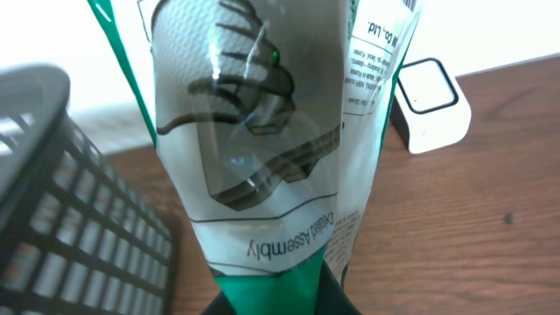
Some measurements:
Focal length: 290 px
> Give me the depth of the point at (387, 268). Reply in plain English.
Close to 35.1 cm.
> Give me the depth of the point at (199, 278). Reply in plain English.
Close to 39.0 cm.
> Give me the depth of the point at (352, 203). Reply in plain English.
Close to 11.8 cm.
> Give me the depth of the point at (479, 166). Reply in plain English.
Close to 40.5 cm.
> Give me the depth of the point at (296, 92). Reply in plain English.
Close to 6.7 cm.
